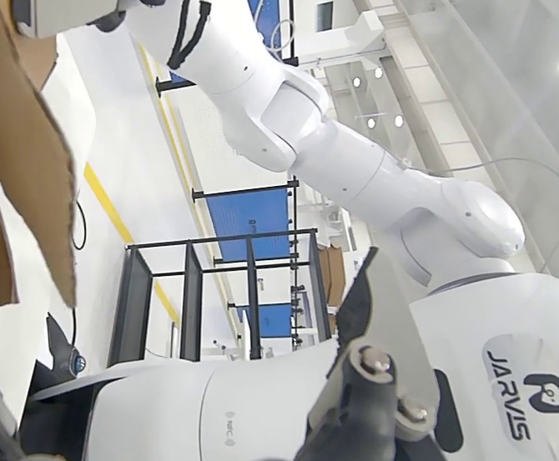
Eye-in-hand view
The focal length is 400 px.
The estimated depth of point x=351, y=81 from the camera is 6.02 m.
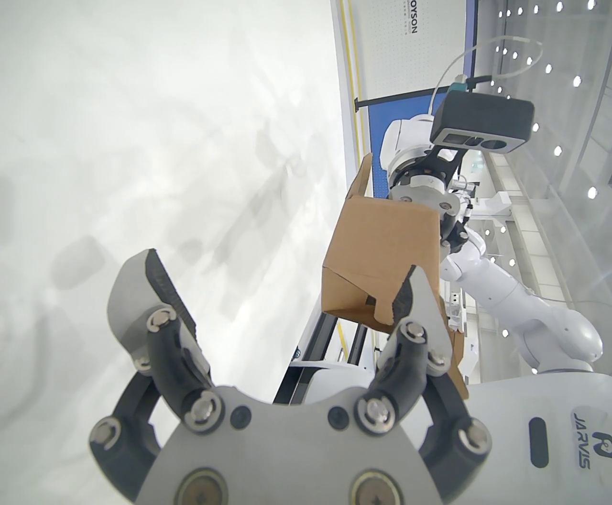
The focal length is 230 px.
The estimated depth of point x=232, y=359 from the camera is 0.29 m.
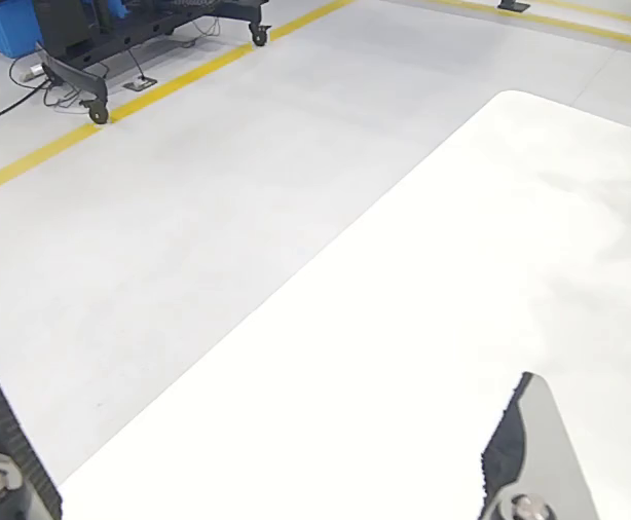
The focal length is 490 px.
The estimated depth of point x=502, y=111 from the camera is 0.69 m.
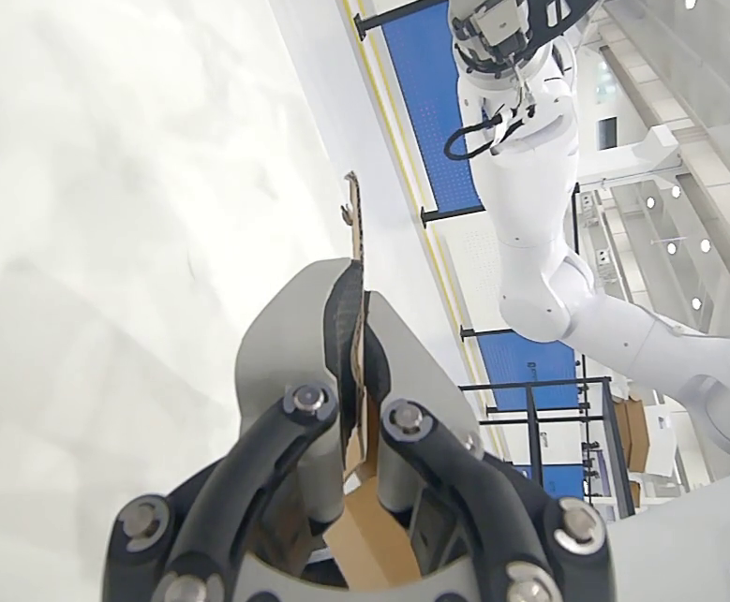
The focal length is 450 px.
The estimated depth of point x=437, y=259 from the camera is 3.76 m.
